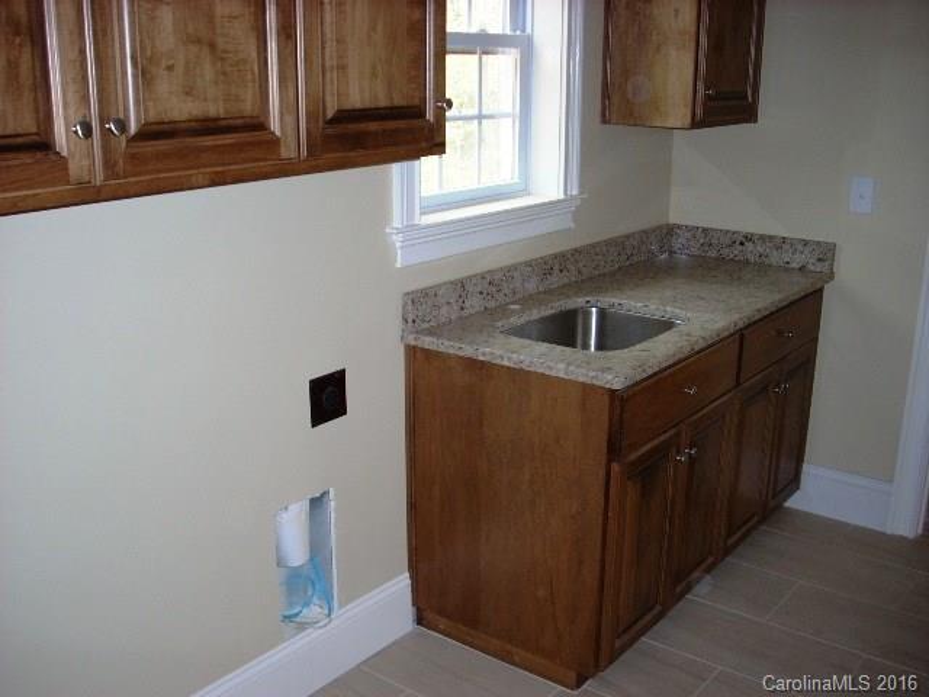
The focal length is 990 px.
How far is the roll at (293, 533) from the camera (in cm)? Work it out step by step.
Edge pixels: (292, 503), (293, 568)
True span ≈ 16.1 cm
Span in the image = √((293 − 292)² + (568 − 503)²) = 65 px
Depth = focal length × true span ÷ span in the image = 990 × 16.1 ÷ 65 = 245.2 cm
